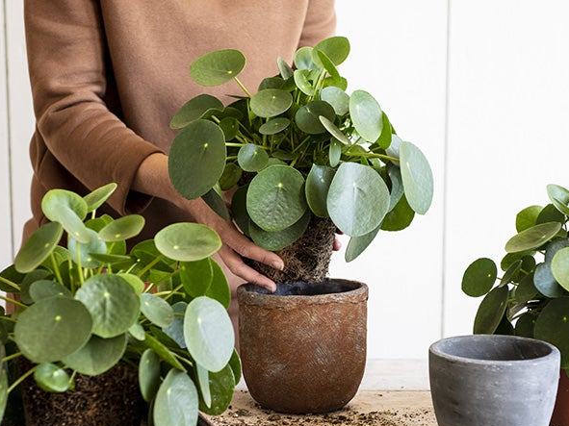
| the rustic brown pot at [303, 344] physical width | 0.16 metres |
| depth order the potted plant at [298, 207] vs the pilea plant at [95, 319] - farther | the potted plant |
| the potted plant at [298, 207] span across | 0.28 metres |
| the potted plant at [298, 207] maximum length | 0.40 metres |
